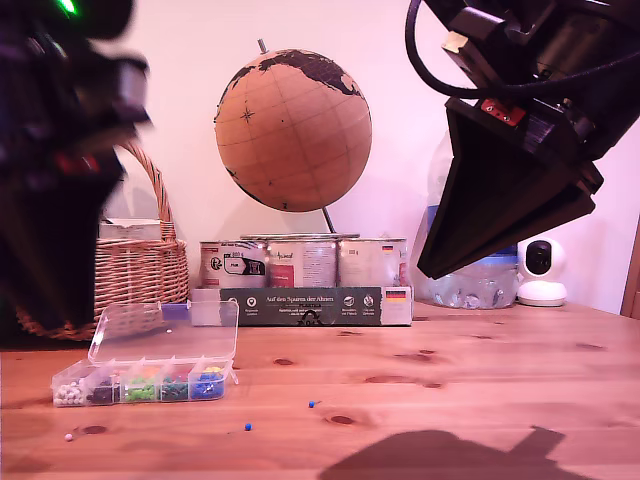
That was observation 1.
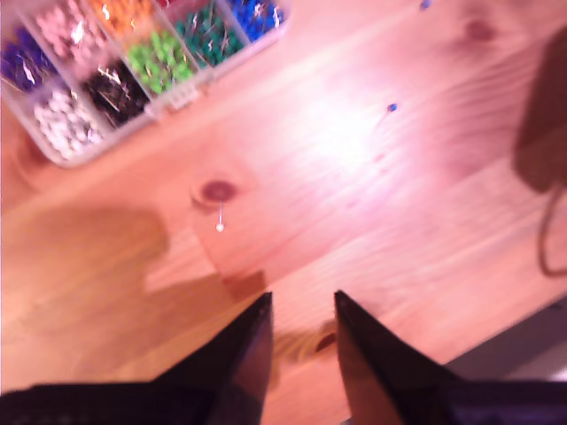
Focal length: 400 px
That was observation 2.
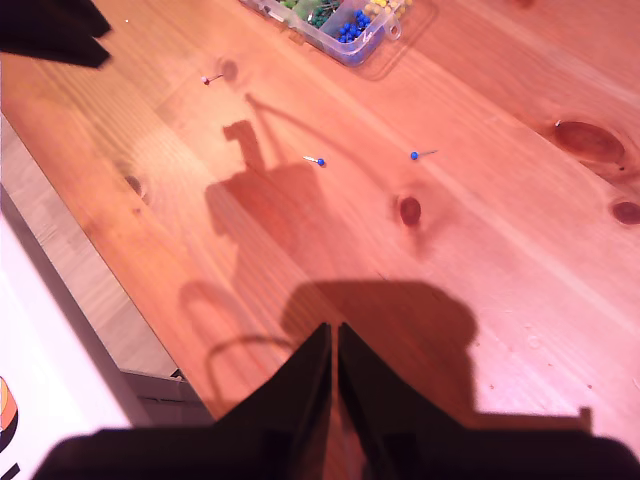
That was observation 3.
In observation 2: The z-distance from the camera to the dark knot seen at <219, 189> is 0.199 metres.
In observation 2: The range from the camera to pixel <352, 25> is 0.200 metres.
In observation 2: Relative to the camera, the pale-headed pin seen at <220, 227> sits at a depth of 0.200 metres.
